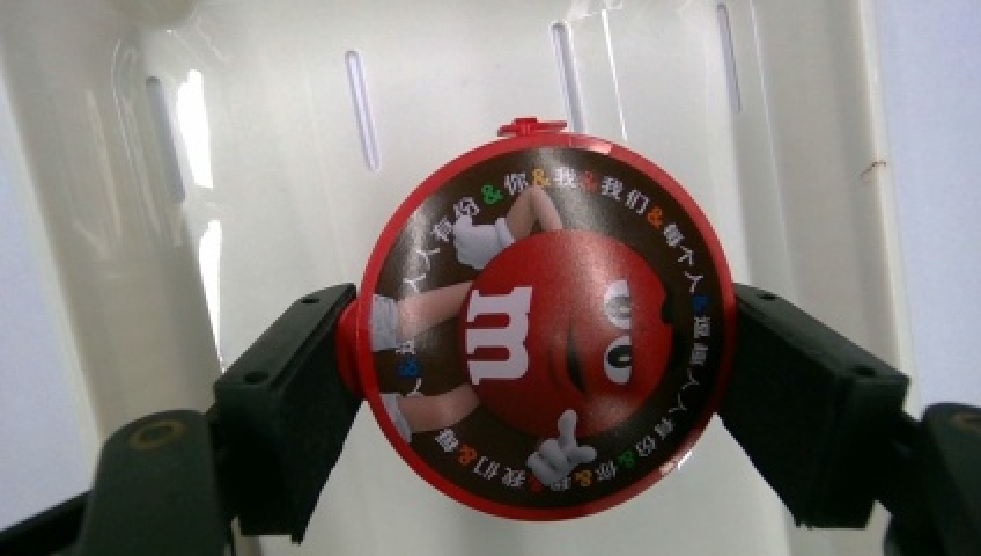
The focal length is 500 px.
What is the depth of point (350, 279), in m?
0.152
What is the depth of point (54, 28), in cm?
11.6
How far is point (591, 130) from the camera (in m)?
0.160
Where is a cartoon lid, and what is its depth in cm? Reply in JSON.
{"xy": [537, 348], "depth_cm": 7.3}
